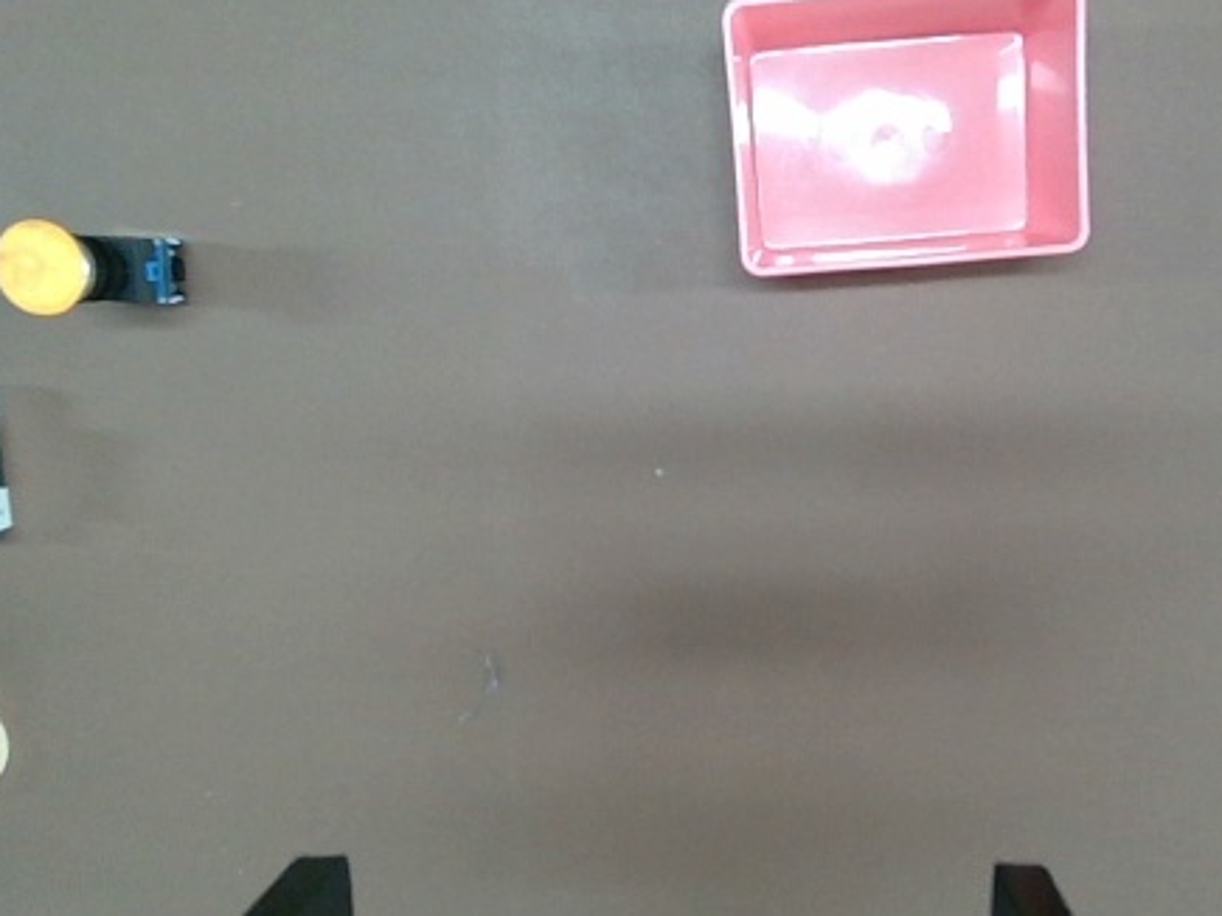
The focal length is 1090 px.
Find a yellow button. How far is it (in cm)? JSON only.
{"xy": [46, 273], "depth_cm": 44.3}
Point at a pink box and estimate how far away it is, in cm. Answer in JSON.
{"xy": [905, 119], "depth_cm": 49.9}
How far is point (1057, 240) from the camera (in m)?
0.461
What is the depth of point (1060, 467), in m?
0.540
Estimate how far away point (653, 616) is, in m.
0.556
